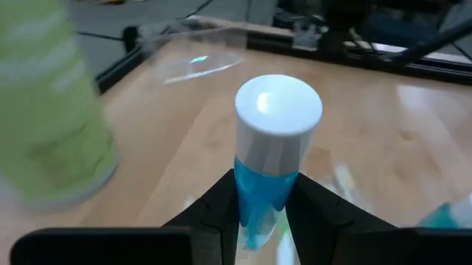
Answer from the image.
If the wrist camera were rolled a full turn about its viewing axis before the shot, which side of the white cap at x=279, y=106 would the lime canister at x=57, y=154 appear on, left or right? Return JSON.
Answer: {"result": "left"}
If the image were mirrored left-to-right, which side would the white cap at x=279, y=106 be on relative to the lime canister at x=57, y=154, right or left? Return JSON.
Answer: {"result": "left"}
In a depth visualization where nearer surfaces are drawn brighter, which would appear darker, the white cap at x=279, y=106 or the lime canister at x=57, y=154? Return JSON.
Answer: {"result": "the lime canister"}
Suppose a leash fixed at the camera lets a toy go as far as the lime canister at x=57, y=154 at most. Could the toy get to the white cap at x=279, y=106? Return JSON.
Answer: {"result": "yes"}
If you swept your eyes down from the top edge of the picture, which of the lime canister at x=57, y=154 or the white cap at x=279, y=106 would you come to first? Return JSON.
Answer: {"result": "the white cap"}
